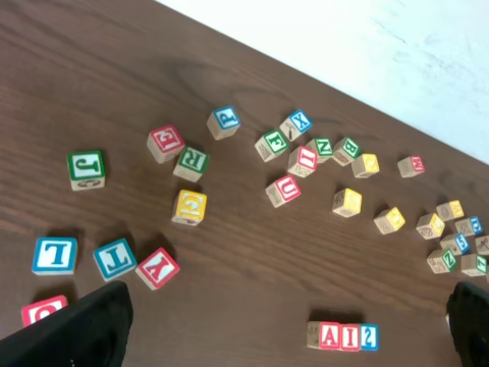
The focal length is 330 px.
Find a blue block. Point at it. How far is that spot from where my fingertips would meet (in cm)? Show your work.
Where the fingertips would meet: at (284, 301), depth: about 9.5 cm
Blue block: at (114, 256), depth: about 31.5 cm
Forward = object depth - fingertip depth = 31.5 - 9.5 = 22.0 cm
Right of the fingertips: about -16.5 cm
Down from the fingertips: about 3.6 cm
Total distance = sqrt(forward^2 + right^2 + down^2) = sqrt(22.0^2 + (-16.5)^2 + 3.6^2) = 27.7 cm
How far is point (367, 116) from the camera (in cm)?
60.9
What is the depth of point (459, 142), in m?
0.701
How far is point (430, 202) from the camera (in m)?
0.618
